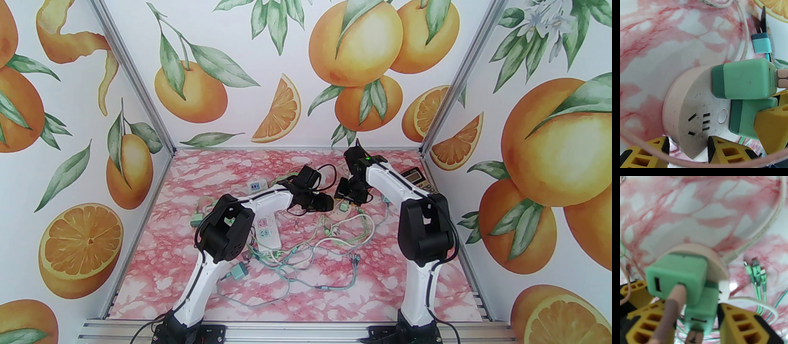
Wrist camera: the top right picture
the socket @ (x=692, y=99) along-axis offset from the jaw tips (cm): 0.6
jaw alignment to the socket @ (x=692, y=99) (cm; count right and up as positive): [0.9, 3.7]
